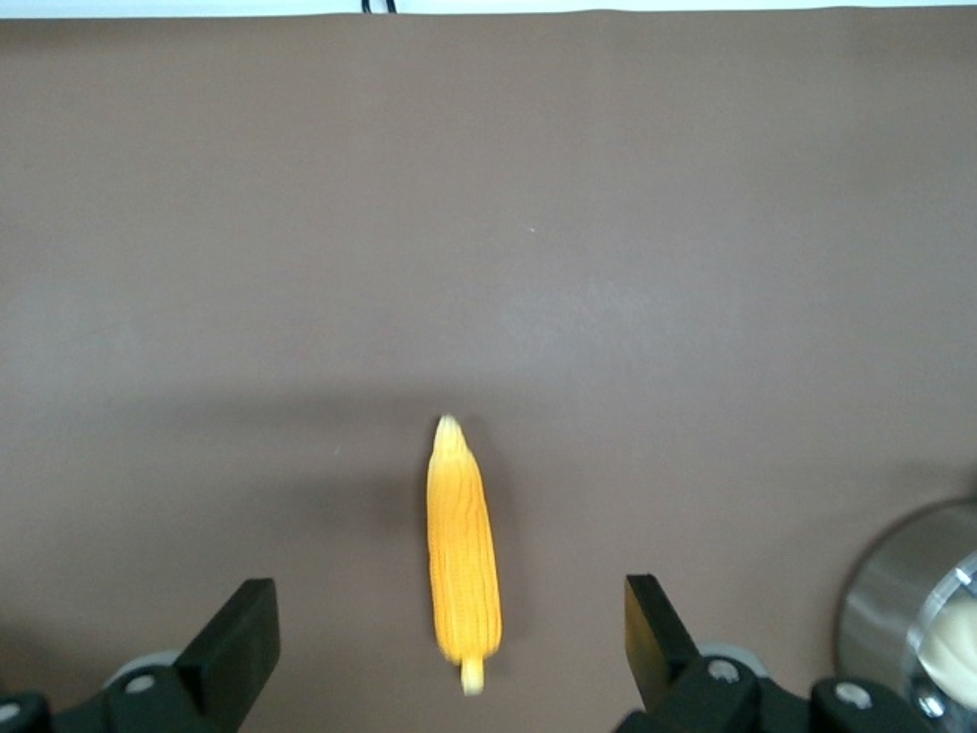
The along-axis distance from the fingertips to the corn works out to 10.1 inches.
